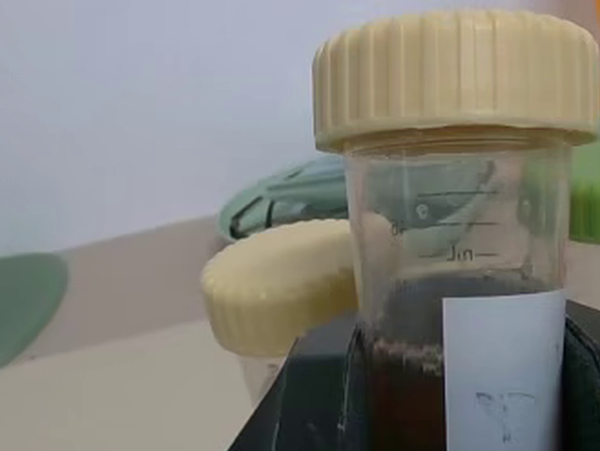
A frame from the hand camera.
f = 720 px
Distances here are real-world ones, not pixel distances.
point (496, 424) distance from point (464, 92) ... 3.4 centimeters.
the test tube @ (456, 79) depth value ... 7.0 centimeters.
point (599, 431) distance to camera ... 6.5 centimeters.
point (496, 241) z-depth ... 7.4 centimeters.
